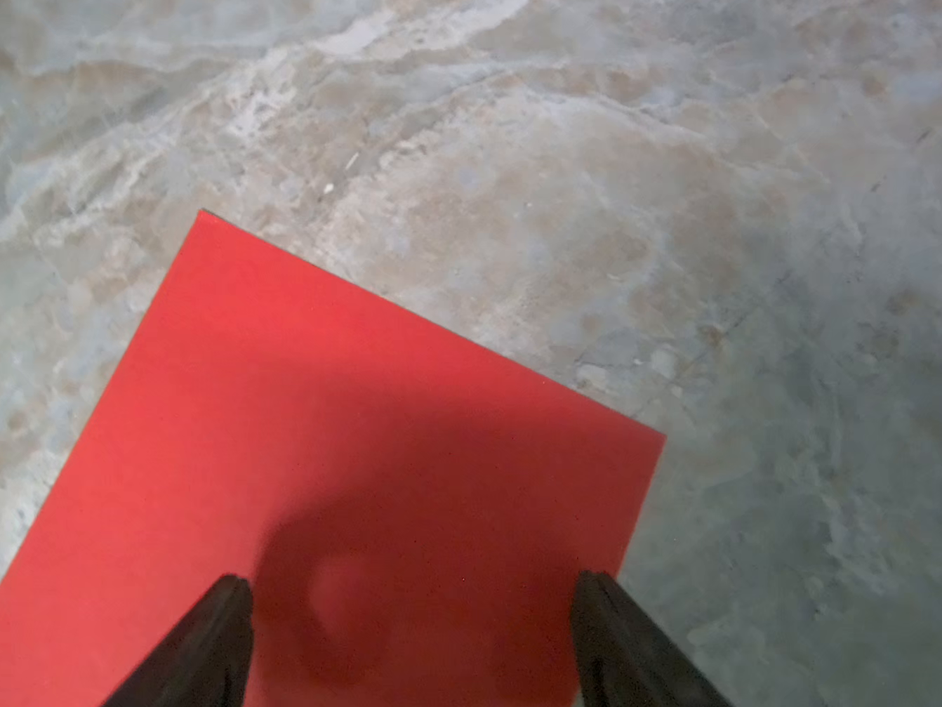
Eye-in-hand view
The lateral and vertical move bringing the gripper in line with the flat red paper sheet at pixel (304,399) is 2 centimeters left and 3 centimeters up.
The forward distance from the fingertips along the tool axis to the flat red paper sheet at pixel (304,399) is 3 centimeters.
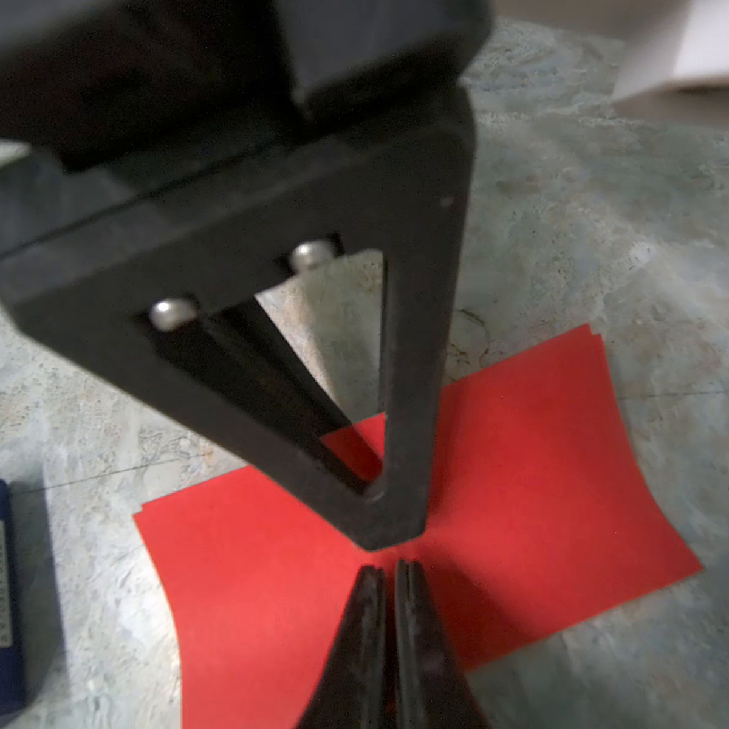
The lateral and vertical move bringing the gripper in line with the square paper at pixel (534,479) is 4 centimeters right and 2 centimeters up.
